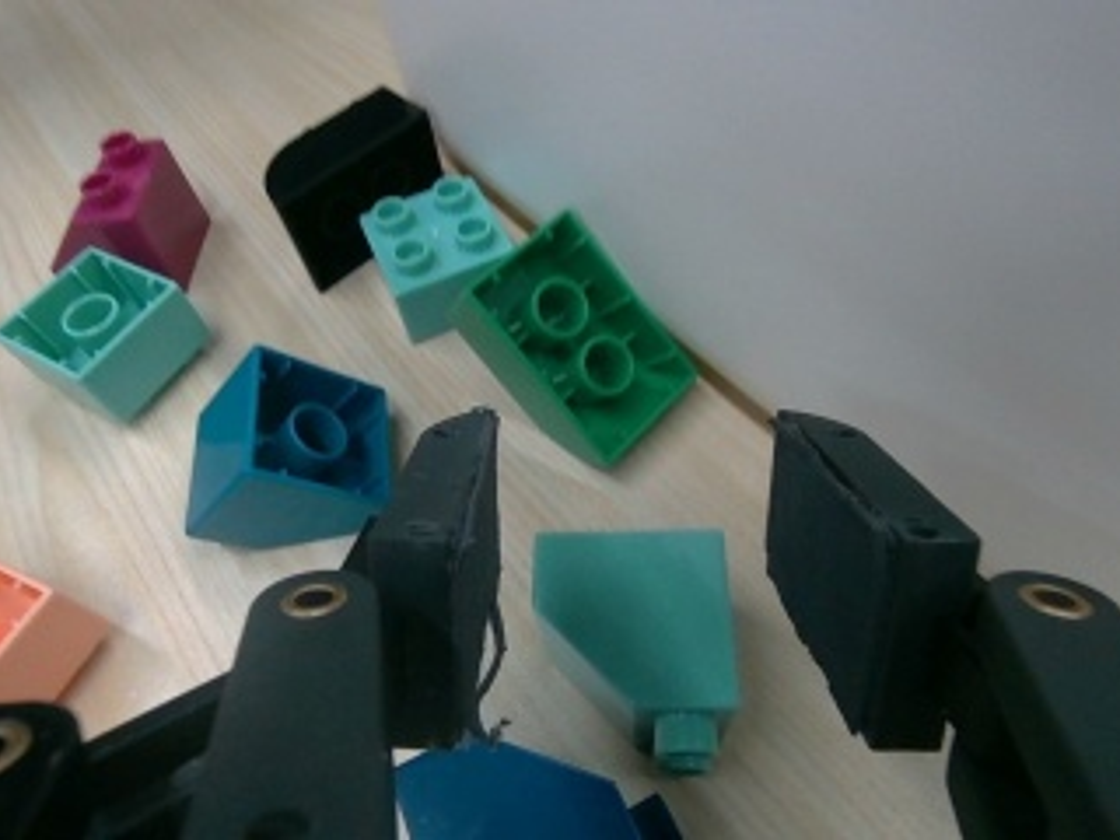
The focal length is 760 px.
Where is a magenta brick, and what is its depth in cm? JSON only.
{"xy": [138, 201], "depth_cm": 19.1}
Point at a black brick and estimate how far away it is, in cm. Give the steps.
Pixel: (351, 166)
Endpoints: (287, 229), (432, 132)
Apparent size = √((432 - 287)² + (229 - 132)²) = 174 px
True size ≈ 4.7 cm
Depth = focal length · true size / apparent size = 760 · 4.7 / 174 = 20.5 cm
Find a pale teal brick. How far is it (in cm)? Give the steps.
Pixel: (432, 246)
Endpoints: (384, 279), (498, 227)
Apparent size = √((498 - 384)² + (279 - 227)²) = 125 px
True size ≈ 3.0 cm
Depth = focal length · true size / apparent size = 760 · 3.0 / 125 = 18.2 cm
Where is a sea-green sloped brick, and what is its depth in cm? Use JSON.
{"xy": [638, 635], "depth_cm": 11.7}
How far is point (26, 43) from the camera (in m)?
0.29
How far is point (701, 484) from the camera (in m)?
0.17
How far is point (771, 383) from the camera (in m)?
0.15
